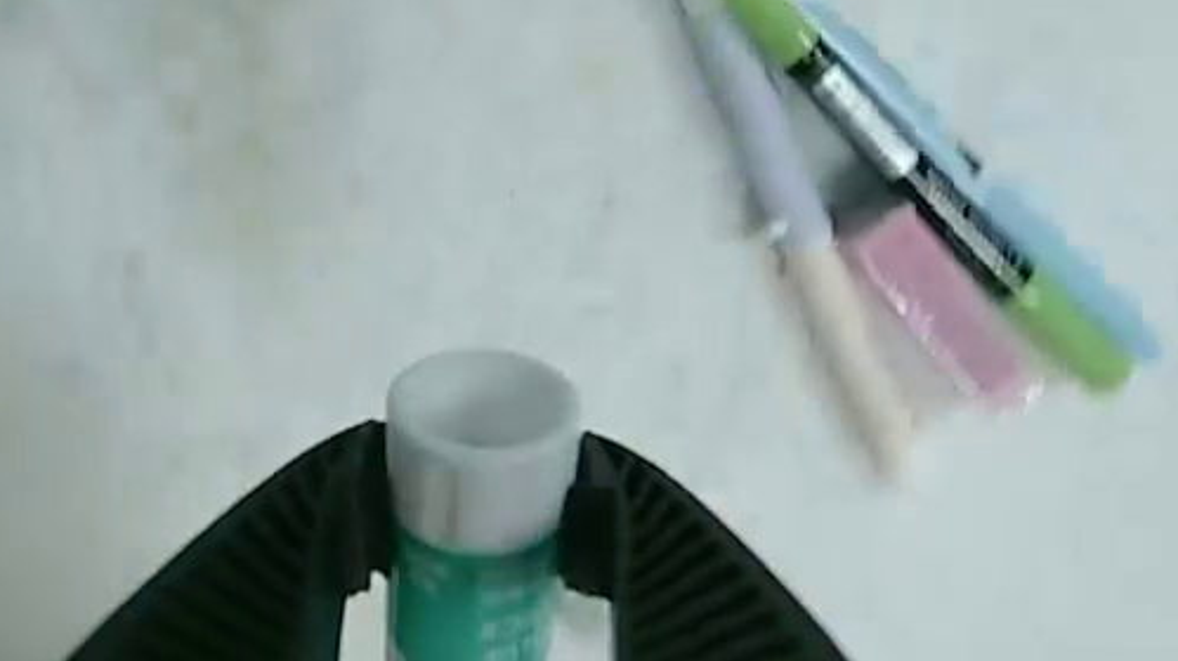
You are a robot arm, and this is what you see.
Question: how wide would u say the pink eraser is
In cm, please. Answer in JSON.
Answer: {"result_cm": 1.8}

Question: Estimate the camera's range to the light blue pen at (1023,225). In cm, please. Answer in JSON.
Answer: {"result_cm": 24.0}

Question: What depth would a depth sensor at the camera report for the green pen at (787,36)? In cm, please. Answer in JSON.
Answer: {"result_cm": 21.9}

